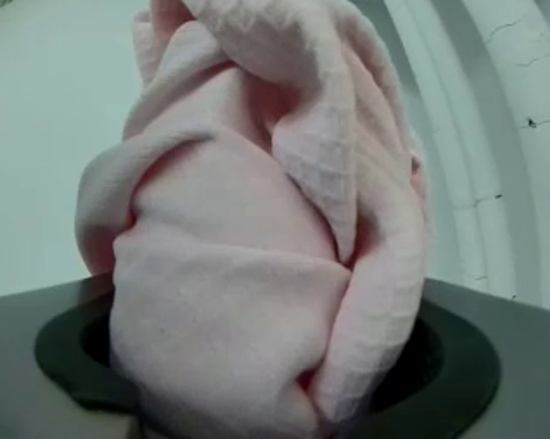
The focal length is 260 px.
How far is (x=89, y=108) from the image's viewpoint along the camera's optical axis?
72.9 centimetres

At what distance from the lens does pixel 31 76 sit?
738 mm

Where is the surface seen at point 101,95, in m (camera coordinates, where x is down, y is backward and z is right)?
(-0.393, -0.727, -0.614)

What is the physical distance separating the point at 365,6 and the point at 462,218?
32.14 inches

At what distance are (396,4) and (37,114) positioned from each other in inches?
49.34

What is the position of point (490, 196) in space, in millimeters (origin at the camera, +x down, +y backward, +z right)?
(-13, -334, 316)

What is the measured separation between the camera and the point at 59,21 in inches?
28.84

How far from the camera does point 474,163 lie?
34.4 cm

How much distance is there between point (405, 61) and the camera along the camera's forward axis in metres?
0.705

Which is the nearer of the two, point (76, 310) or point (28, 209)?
point (76, 310)

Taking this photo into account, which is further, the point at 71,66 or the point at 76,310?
the point at 71,66

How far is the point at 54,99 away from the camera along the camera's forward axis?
0.734 m

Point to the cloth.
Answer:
[258,260]

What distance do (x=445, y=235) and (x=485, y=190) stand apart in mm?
427

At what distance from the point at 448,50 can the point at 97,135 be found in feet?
3.200

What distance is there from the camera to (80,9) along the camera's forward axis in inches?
28.69

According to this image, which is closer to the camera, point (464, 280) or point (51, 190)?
point (464, 280)

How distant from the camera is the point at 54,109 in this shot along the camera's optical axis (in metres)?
0.735
